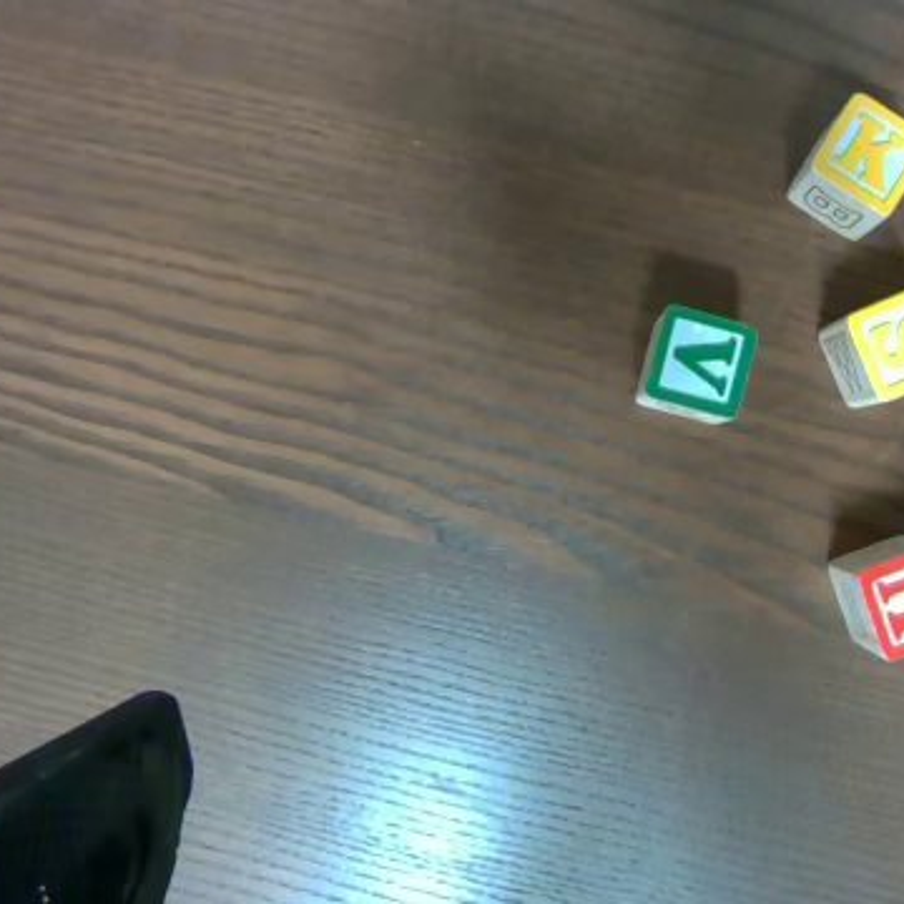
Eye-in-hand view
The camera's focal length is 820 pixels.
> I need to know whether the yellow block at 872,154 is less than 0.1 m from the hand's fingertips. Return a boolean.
False
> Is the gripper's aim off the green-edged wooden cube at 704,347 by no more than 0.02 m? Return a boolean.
False
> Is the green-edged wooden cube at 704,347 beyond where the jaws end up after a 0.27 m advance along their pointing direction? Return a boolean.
False
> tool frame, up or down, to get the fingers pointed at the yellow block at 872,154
Up
